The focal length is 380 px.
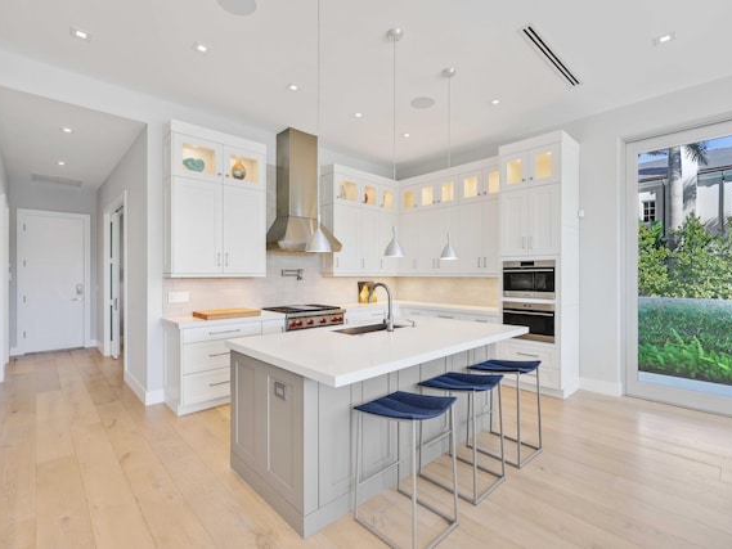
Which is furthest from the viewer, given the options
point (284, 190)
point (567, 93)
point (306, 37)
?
point (284, 190)

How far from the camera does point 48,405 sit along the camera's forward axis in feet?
12.1

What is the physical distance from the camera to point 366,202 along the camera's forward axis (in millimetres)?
5517

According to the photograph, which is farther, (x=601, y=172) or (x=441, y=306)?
(x=441, y=306)

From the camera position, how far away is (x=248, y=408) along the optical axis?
2320 mm

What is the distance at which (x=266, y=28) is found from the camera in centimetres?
271

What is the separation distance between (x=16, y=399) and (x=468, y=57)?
17.7 feet

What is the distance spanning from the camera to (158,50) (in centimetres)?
294

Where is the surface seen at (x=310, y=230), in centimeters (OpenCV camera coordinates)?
(-66, -52, 452)

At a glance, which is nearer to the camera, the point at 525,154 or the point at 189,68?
the point at 189,68

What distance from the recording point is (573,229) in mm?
4224

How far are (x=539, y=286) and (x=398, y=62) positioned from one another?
2.66m

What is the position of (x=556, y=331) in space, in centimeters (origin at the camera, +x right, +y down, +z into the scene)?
(198, 59, 403)

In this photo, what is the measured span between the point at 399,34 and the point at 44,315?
6.86 metres

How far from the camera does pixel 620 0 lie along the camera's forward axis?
2.47 m

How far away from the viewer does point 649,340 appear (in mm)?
4022

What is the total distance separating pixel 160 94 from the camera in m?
3.68

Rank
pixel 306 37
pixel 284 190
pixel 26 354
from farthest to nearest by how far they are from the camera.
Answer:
pixel 26 354, pixel 284 190, pixel 306 37

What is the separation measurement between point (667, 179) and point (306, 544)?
4.52 m

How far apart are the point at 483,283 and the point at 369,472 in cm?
361

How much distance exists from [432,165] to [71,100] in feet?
14.7

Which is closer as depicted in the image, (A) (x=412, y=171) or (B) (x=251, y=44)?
(B) (x=251, y=44)

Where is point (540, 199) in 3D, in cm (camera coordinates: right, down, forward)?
(187, -80, 413)
